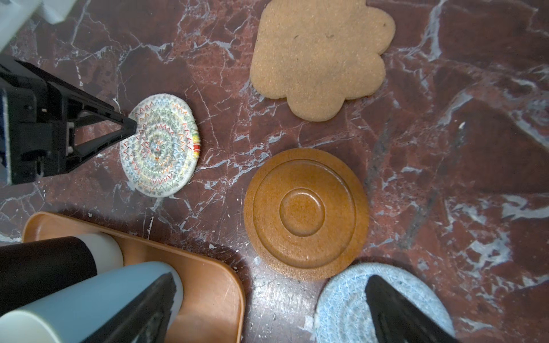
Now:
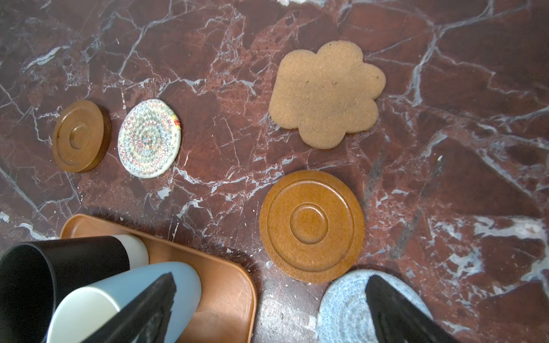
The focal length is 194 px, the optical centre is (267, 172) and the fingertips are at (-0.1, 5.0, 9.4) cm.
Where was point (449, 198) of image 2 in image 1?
[471, 174]
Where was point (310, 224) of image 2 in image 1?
[304, 212]
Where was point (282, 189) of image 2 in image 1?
[269, 173]
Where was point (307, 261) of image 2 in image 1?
[301, 256]
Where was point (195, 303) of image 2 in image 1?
[177, 305]
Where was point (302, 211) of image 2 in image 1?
[294, 198]
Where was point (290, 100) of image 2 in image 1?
[276, 62]
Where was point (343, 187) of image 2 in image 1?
[342, 167]
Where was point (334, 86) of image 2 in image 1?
[329, 40]
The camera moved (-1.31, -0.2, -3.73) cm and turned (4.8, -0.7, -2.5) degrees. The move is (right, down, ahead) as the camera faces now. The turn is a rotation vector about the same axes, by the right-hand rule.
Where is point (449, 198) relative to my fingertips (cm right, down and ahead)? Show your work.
Match in image 1: (471, 174)
Lens distortion: small
Corrected for the turn = (471, 174) rotated by (-4.8, 0.7, 2.5) degrees = (477, 200)
Disparity in x = 477 - 449 = 28 px
Pixels from centre = 477 - 267 = 210 px
Depth = (focal length * move right - pixels from centre * move ahead) / disparity = (194 * (-1.31) - 210 * (-3.73)) / 28 = (-254.14 - (-783.3)) / 28 = 529.16 / 28 = 18.9 cm
Right of the camera: about 17.8 cm
Down from the camera: about 2.3 cm
From the fingertips = (right, down, depth) - fingertips = (17.8, 2.3, 18.9) - (-0.1, 5.0, 9.4) = (17.9, -2.7, 9.5) cm
Is that point where the fingertips would close? no
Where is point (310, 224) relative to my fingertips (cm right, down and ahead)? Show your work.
Match in image 1: (304, 212)
Lens distortion: small
Corrected for the turn = (304, 212) rotated by (-4.8, 0.7, 2.5) degrees = (305, 231)
Disparity in y = 231 - 224 = 7 px, too small to triangulate
Depth: about 20.9 cm
Right of the camera: about 4.7 cm
Down from the camera: about 5.2 cm
From the fingertips = (right, down, depth) - fingertips = (4.7, 5.2, 20.9) - (-0.1, 5.0, 9.4) = (4.8, 0.2, 11.5) cm
Is that point where the fingertips would close? no
